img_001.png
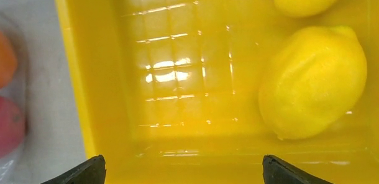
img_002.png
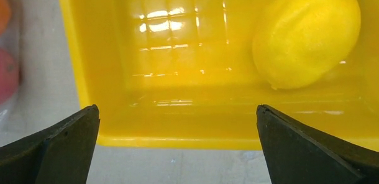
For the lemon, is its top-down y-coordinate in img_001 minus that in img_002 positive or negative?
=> Positive
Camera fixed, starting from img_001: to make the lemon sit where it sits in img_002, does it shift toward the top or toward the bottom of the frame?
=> Toward the top
